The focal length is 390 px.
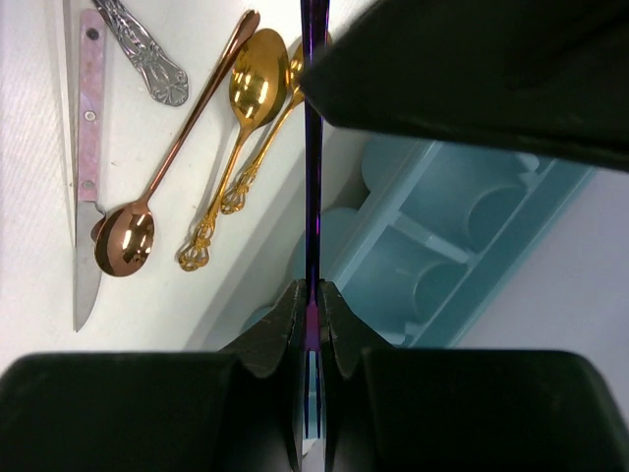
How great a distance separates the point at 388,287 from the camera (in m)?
0.492

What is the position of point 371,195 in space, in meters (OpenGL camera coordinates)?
(0.047, 0.031, -0.303)

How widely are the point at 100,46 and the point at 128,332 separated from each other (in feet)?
0.762

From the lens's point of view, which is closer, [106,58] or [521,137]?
[521,137]

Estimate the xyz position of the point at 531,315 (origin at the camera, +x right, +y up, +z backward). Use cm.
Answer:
(28.4, -10.4, -49.5)

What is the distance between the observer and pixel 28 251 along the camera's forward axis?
26.0cm

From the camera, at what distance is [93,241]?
27.9 cm

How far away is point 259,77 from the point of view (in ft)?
0.884

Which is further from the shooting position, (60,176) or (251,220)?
(251,220)

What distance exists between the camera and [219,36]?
252mm

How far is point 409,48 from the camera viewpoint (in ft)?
0.200

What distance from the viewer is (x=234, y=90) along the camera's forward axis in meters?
0.268

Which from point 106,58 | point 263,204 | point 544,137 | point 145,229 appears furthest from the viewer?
point 263,204

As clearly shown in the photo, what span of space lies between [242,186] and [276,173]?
34 mm

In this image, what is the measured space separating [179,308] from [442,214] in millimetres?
312

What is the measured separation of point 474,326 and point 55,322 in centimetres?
49.8

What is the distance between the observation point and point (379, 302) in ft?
1.583
